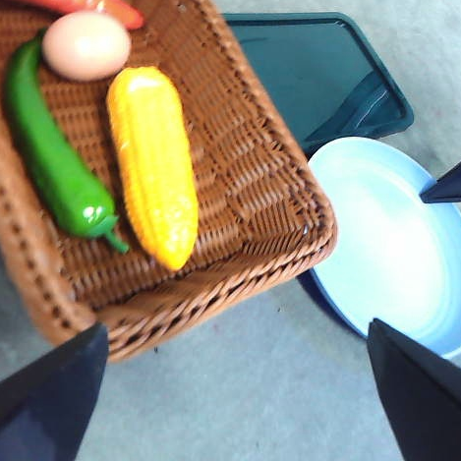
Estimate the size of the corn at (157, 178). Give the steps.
True size: about 13.5 cm
Edges: (136, 68), (175, 270)
Size in pixels = sqrt((175 - 136)^2 + (270 - 68)^2) = 206 px
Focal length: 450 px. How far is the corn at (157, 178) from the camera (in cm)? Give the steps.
Depth = focal length * true size / size in pixels = 450 * 13.5 / 206 = 29.5 cm
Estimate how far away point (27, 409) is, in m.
0.084
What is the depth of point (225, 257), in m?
0.318
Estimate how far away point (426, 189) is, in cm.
44.6
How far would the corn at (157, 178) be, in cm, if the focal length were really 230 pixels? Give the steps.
Depth = focal length * true size / size in pixels = 230 * 13.5 / 206 = 15.1 cm
